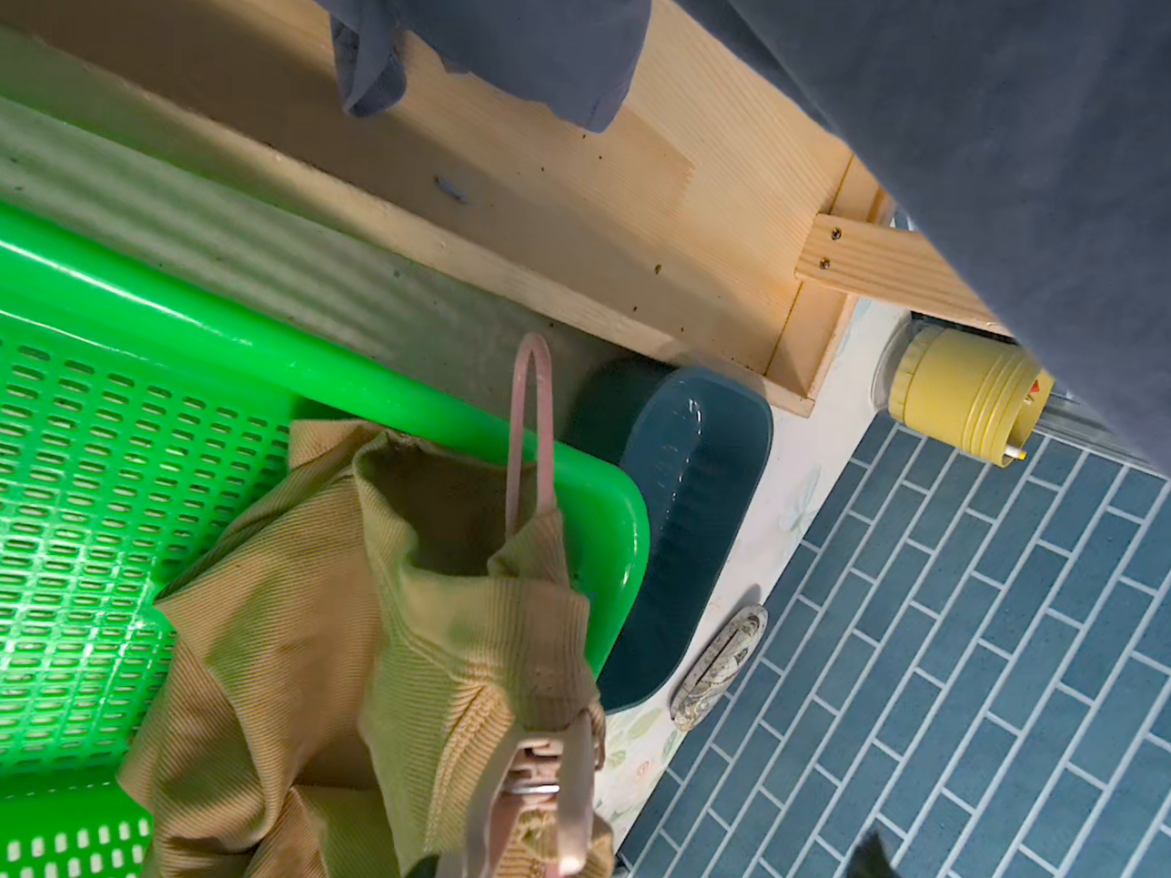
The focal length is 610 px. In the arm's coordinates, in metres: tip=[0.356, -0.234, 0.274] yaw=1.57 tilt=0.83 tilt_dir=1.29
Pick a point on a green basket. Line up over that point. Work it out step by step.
Green basket: pixel (46, 408)
Going straight down, the gripper lands at: (169, 360)
Gap right in the image: about -0.038 m
Gap up in the image: about -0.006 m
Image right, in the arm's axes = (cos(yaw), sin(yaw)) = (cos(1.57), sin(1.57)) = (0.001, 1.000)
Image up, in the arm's axes = (-sin(yaw), cos(yaw)) = (-1.000, 0.001)
Move = gap right * image right + gap up * image up = -0.038 * (0.001, 1.000) + (-0.006) * (-1.000, 0.001) = (0.006, -0.038) m
New position = tip + move = (0.356, -0.234) + (0.006, -0.038) = (0.362, -0.272) m
Length of the move = sqrt(0.006^2 + (-0.038)^2) = 0.038 m
Lined up before moving (within 0.02 m)? 0.038 >= 0.02, so no
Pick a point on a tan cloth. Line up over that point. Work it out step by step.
Tan cloth: pixel (350, 571)
Going straight down, the gripper lands at: (169, 360)
Gap right in the image: about 0.020 m
Gap up in the image: about -0.086 m
Image right, in the arm's axes = (cos(yaw), sin(yaw)) = (cos(1.57), sin(1.57)) = (0.001, 1.000)
Image up, in the arm's axes = (-sin(yaw), cos(yaw)) = (-1.000, 0.001)
Move = gap right * image right + gap up * image up = 0.020 * (0.001, 1.000) + (-0.086) * (-1.000, 0.001) = (0.086, 0.020) m
New position = tip + move = (0.356, -0.234) + (0.086, 0.020) = (0.442, -0.214) m
Length of the move = sqrt(0.086^2 + 0.020^2) = 0.088 m
Lined up before moving (within 0.02 m)? 0.088 >= 0.02, so no
